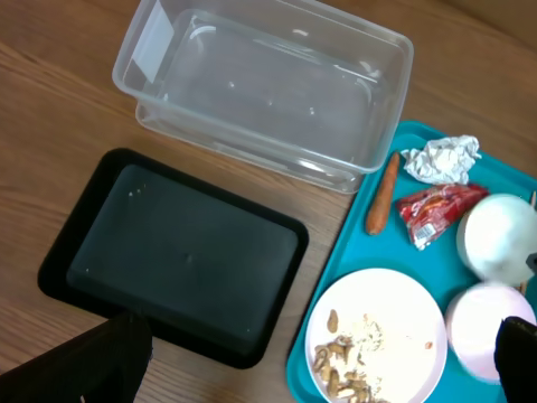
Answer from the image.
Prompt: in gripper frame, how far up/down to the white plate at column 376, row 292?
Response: down 247 mm

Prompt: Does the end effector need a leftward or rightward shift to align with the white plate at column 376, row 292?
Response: right

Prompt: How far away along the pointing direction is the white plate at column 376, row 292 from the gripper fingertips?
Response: 311 mm

